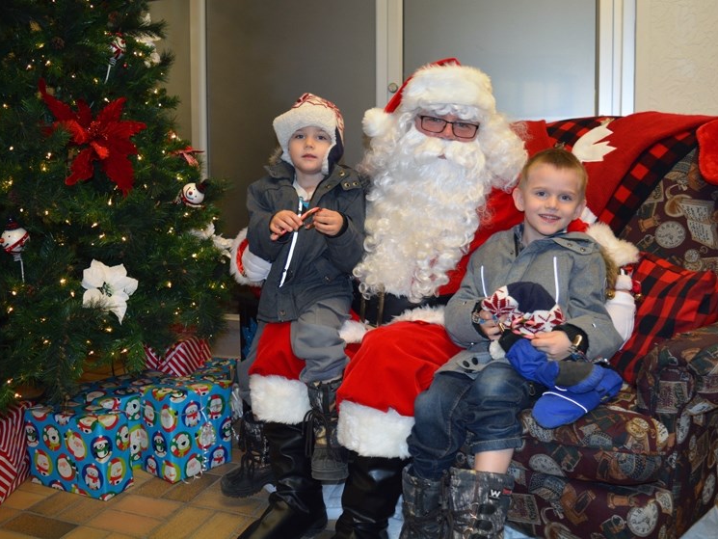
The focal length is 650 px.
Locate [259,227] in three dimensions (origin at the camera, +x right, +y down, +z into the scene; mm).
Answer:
(-319, -137, 2085)

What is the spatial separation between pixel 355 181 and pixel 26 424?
4.91 feet

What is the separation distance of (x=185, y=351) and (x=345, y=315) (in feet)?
3.54

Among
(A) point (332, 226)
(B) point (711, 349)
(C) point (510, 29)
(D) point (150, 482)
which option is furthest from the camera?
(C) point (510, 29)

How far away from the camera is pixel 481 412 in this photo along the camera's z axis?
64.1 inches

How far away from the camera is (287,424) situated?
202 centimetres

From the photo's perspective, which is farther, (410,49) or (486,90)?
(410,49)

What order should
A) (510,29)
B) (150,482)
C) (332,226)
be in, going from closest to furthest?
(332,226) < (150,482) < (510,29)

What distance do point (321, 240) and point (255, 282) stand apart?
0.33m

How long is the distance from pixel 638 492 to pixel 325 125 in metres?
1.45

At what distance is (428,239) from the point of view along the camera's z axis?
6.89 feet

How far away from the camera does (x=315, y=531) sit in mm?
2043

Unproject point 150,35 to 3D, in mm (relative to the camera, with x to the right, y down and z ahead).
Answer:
(-862, -971, 2690)

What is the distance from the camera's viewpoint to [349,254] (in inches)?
82.3

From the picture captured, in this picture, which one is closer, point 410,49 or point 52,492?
point 52,492

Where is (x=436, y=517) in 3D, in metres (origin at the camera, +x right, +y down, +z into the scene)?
(0.20, 0.65, 1.70)

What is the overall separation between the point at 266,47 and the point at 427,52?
1049 mm

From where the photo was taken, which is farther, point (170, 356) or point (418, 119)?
point (170, 356)

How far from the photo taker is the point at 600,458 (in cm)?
155

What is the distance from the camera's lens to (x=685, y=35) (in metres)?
3.02

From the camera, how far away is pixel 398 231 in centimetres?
216

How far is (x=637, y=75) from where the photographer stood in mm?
3130

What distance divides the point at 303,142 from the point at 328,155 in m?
0.10
